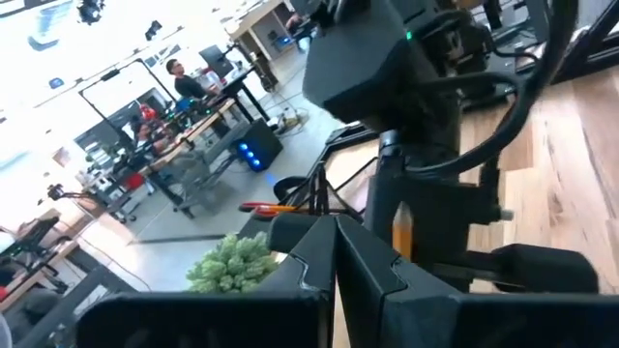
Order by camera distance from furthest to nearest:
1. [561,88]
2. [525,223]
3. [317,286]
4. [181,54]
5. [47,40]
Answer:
1. [181,54]
2. [47,40]
3. [561,88]
4. [525,223]
5. [317,286]

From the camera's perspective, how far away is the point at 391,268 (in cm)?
6.8

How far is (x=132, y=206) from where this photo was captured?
13.954ft

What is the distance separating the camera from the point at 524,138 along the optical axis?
0.47m

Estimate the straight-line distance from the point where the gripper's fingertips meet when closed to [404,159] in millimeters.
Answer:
97

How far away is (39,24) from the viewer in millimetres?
3741

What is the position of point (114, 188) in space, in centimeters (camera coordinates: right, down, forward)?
(-249.5, 15.3, 393.8)

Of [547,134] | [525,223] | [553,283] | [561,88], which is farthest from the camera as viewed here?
[561,88]

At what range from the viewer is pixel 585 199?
13.37 inches

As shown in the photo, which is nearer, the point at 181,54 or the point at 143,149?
the point at 143,149

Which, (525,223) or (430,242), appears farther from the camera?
(525,223)

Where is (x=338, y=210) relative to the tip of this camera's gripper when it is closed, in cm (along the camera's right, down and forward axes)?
(3.4, 3.7, 41.9)

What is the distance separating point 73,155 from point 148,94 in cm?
119.7

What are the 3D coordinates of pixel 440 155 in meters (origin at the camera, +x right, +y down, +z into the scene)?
(0.078, -0.013, 0.190)

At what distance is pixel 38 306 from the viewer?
2.24 meters

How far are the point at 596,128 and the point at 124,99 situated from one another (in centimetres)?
478.0

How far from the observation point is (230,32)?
4921 mm

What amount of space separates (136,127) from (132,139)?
15.8 centimetres

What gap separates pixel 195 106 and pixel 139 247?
78.29 inches

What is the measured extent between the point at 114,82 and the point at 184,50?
1060mm

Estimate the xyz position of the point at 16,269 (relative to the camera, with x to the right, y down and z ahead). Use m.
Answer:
(-2.256, 0.707, 2.377)

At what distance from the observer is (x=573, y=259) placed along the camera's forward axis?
16.7 centimetres

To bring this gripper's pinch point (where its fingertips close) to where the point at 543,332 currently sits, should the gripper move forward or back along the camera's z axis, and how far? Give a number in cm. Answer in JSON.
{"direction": "back", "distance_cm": 7.3}

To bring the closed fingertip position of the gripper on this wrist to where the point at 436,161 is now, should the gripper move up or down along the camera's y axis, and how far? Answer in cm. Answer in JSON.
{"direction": "up", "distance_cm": 2.8}

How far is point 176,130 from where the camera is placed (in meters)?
3.78

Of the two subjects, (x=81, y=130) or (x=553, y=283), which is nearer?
(x=553, y=283)

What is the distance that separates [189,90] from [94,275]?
2.50m
